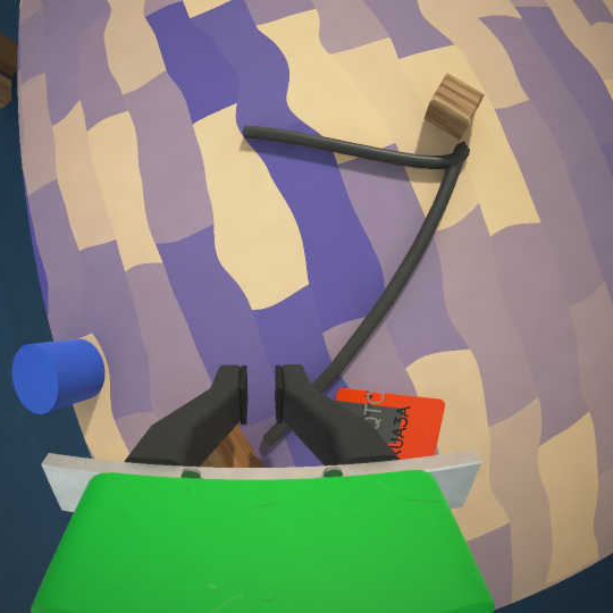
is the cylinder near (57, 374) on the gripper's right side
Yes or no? No.
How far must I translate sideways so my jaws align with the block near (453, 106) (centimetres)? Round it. 9 centimeters to the right.
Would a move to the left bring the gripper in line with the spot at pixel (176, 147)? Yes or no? Yes.
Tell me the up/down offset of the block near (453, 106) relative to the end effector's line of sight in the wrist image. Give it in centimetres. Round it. 12 centimeters up.
